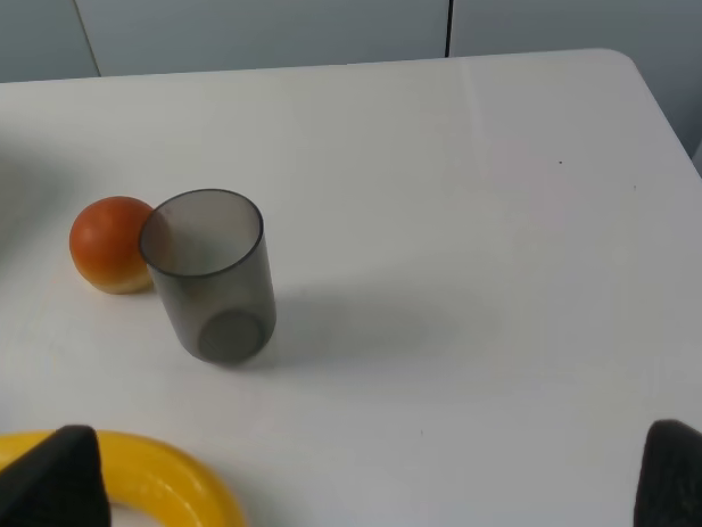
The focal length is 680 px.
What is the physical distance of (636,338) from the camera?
449 millimetres

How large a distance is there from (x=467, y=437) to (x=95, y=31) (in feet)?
2.038

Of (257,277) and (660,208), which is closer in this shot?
(257,277)

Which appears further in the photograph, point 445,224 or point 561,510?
point 445,224

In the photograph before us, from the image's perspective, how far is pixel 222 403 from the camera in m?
0.420

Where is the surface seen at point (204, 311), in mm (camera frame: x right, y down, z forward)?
(-83, 27, 386)

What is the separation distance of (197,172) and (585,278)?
31.3cm

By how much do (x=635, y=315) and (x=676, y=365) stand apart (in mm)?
42

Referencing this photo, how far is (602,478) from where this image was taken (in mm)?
386

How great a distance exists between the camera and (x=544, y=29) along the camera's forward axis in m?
0.760

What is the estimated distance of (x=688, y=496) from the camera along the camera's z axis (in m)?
0.101

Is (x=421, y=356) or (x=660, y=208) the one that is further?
(x=660, y=208)

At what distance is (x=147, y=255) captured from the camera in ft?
1.251

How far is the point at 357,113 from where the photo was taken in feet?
2.020

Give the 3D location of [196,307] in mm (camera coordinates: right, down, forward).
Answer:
(-87, 25, 384)

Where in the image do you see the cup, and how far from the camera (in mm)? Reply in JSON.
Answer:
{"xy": [211, 278], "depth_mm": 366}

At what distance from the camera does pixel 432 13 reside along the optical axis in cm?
74.6

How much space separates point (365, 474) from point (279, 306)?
0.439ft
